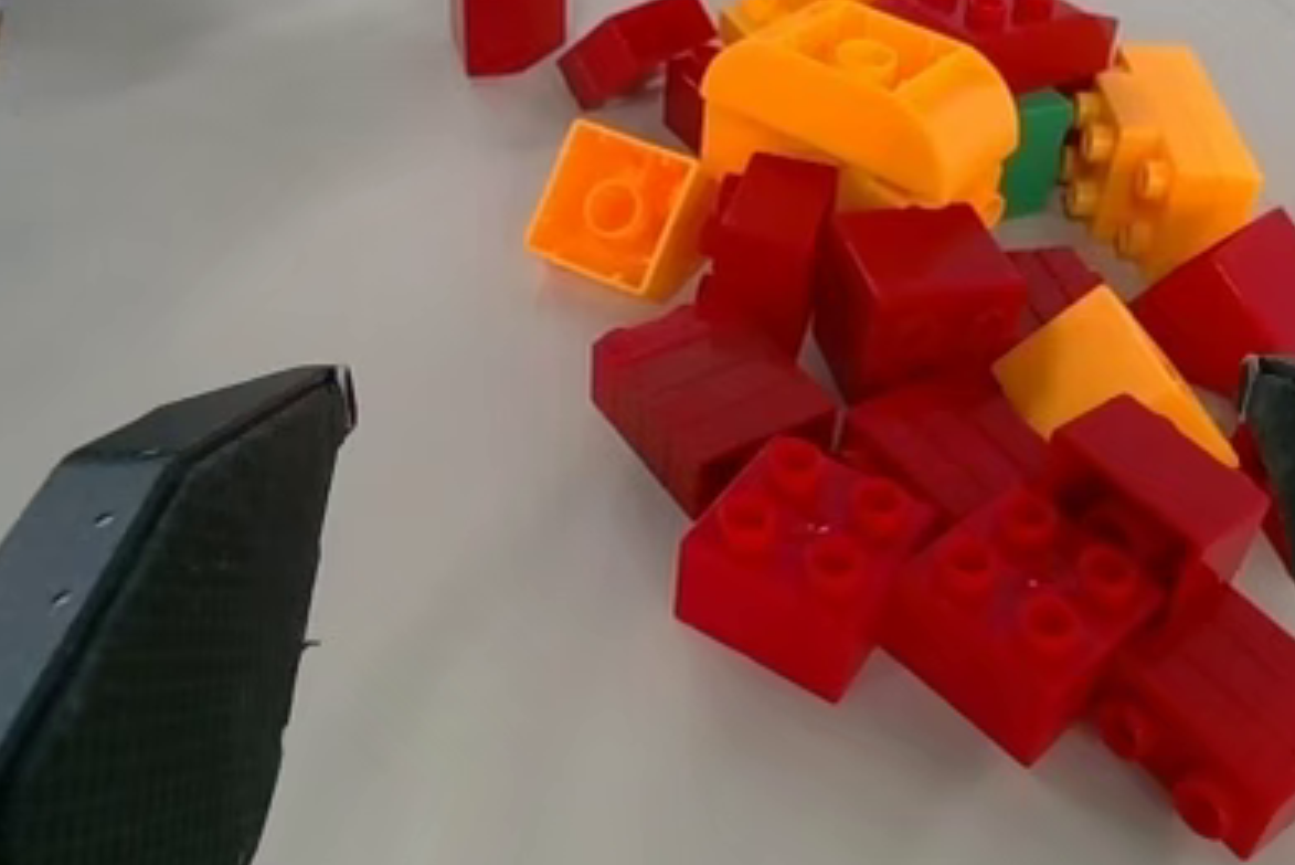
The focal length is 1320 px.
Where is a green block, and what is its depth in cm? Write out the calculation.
Pixel: (1044, 114)
Endpoints: (1023, 213), (1049, 90)
Apparent span = sqrt((1049 - 1023)^2 + (213 - 90)^2) = 126 px
Physical span: about 3.0 cm
Depth = focal length * physical span / apparent span = 1320 * 3.0 / 126 = 31.4 cm
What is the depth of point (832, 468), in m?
0.218
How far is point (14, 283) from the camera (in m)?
0.269
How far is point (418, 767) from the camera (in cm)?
19.1
